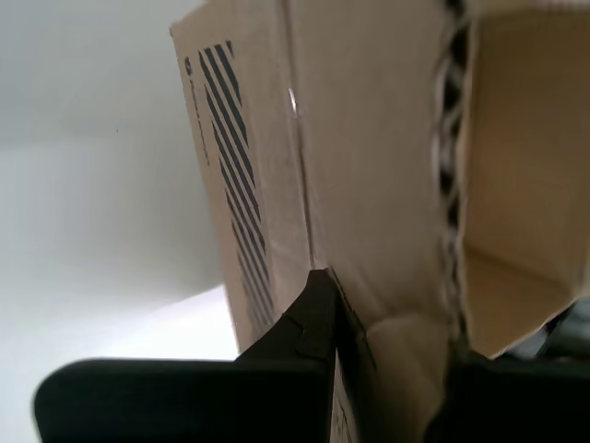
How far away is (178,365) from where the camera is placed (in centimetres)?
3.4

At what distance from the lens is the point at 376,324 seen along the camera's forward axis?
0.07 metres

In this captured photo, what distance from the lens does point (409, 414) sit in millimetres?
55

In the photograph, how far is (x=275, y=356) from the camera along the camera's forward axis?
57 millimetres

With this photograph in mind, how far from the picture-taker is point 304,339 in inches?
2.49

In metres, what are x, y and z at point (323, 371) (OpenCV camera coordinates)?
(0.002, 0.014, 0.035)

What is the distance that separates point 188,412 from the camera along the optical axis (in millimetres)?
35

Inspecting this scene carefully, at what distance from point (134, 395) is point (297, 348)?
30mm

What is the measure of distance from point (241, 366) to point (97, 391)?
0.047 ft

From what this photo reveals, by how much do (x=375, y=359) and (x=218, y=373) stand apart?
0.144 ft

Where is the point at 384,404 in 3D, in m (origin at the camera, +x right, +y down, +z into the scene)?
(0.015, 0.032, 0.065)

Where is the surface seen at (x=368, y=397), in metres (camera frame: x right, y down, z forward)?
(0.014, 0.036, 0.075)

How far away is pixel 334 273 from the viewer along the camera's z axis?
0.10 m

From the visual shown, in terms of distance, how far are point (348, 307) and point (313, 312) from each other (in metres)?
0.01

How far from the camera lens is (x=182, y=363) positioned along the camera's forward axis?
3.5cm

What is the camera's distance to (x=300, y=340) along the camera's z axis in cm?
6.3
